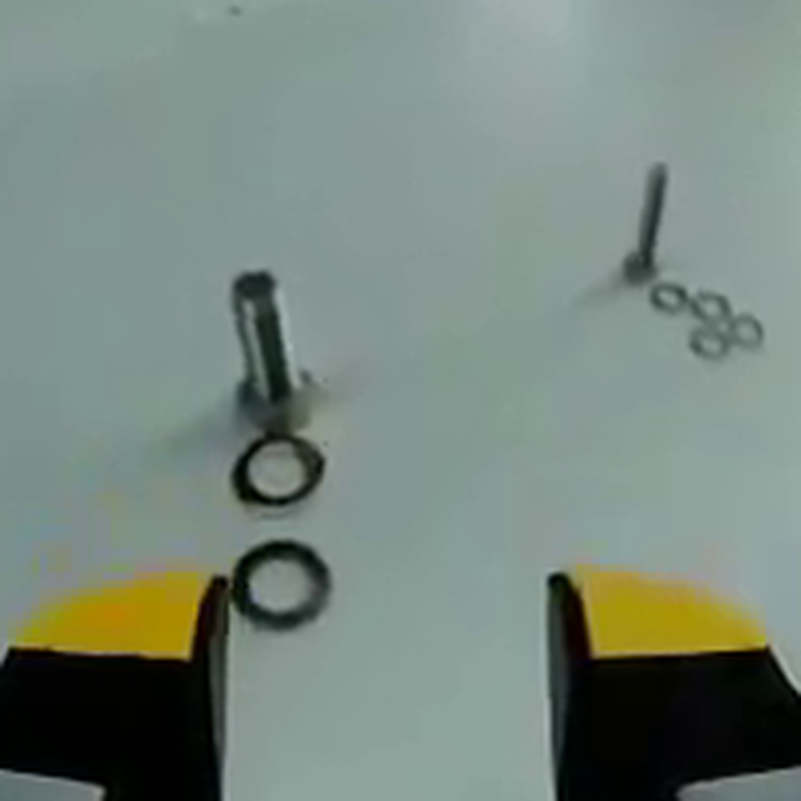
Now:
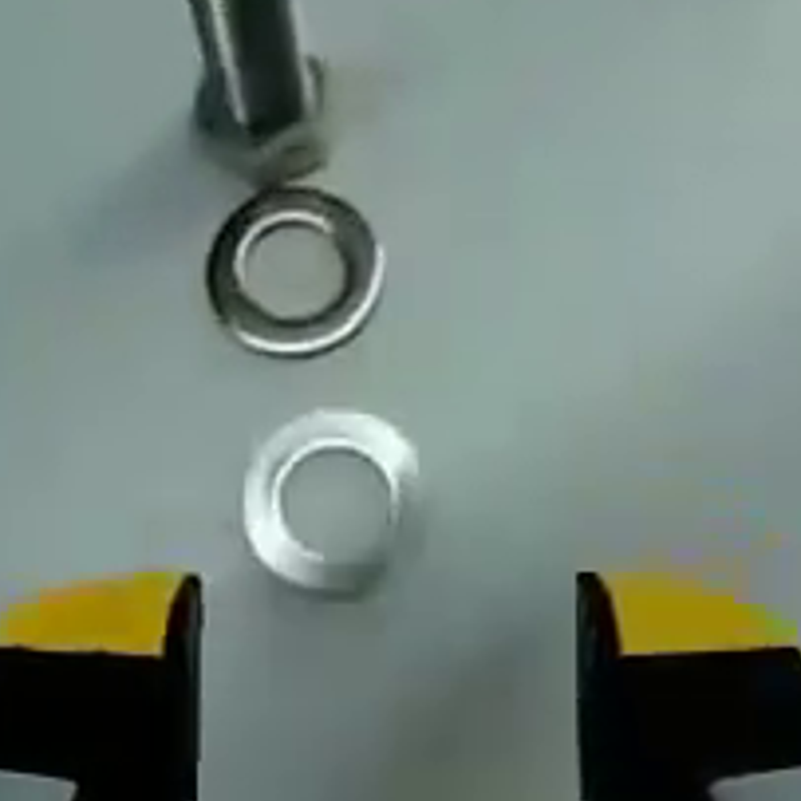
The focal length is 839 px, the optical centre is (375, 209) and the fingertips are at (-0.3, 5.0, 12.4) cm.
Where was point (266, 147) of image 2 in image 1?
[271, 411]
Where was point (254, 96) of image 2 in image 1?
[269, 384]
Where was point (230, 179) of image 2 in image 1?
[252, 426]
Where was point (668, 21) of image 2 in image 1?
[526, 356]
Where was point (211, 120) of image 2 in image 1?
[247, 395]
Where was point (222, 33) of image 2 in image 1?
[255, 349]
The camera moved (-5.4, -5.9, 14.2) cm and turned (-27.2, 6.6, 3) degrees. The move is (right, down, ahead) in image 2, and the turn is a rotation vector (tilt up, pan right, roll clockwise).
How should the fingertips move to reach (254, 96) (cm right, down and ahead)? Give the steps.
In image 1: (269, 384)
Lens distortion: small
Corrected for the turn = (269, 384) rotated by (27.2, -6.6, -3) degrees = (164, -15)
Parallax in y = -15 - 96 = -111 px
Pixels from centre = -15 - 209 = -224 px
Depth = (focal length * move down - pixels from centre * move ahead) / parallax = (839 * (-5.9) - (-224) * 14.2) / (-111) = (-4950.1 - (-3180.8)) / (-111) = -1769.3 / (-111) = 15.9 cm
Right of the camera = (x - centre x) * depth / focal length = (254 - 375) * 15.9 / 839 = -2.3 cm
Down from the camera = (y - centre y) * depth / focal length = (96 - 209) * 15.9 / 839 = -2.1 cm
Offset = (right, down, depth) - fingertips = (-2.3, -2.1, 15.9) - (-0.3, 5.0, 12.4) = (-2.0, -7.1, 3.5) cm
Between the fingers? no
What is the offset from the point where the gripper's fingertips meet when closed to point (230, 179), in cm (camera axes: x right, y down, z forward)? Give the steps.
In image 1: (252, 426)
Lens distortion: too large to triangulate
Depth ~ 18.2 cm
Right of the camera = (x - centre x) * depth / focal length = (230 - 375) * 18.2 / 839 = -3.1 cm
Down from the camera = (y - centre y) * depth / focal length = (179 - 209) * 18.2 / 839 = -0.7 cm
Offset = (right, down, depth) - fingertips = (-3.1, -0.7, 18.2) - (-0.3, 5.0, 12.4) = (-2.8, -5.7, 5.8) cm
Between the fingers? no
